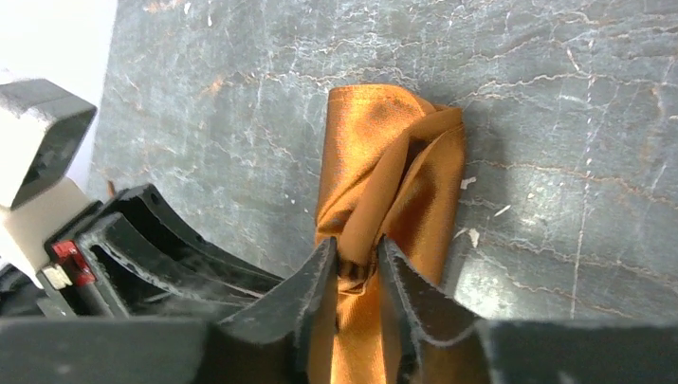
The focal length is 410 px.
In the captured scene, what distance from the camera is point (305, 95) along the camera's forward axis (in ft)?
0.85

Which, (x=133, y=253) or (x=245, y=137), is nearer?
(x=133, y=253)

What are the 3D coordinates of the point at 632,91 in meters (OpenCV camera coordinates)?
(0.104, -0.036, 0.138)

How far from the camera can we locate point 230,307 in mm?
191

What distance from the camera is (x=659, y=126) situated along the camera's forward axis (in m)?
0.13

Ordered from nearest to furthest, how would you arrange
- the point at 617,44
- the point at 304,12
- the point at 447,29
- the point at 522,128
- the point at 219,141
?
the point at 617,44
the point at 522,128
the point at 447,29
the point at 304,12
the point at 219,141

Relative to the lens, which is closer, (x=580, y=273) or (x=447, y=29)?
(x=580, y=273)

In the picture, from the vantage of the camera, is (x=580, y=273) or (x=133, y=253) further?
(x=133, y=253)

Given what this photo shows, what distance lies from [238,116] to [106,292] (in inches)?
6.79

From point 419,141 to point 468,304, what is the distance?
7.6cm

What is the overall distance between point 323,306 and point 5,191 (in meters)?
0.14

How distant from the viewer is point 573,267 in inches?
5.88

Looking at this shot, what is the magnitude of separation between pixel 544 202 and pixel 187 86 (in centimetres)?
31.7

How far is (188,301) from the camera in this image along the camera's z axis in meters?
0.18

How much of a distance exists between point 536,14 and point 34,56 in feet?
1.90

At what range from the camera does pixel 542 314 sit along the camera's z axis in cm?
15.6

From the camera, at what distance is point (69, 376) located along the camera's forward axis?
32mm

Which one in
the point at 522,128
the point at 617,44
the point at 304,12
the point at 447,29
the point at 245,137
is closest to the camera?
the point at 617,44

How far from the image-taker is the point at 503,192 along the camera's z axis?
17.0 cm

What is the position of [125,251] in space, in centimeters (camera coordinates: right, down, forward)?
(-8.7, 2.5, 17.2)

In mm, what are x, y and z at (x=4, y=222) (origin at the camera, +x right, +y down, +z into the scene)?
(-127, 12, 161)

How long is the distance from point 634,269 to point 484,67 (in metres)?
0.10

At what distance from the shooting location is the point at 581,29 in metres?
0.15
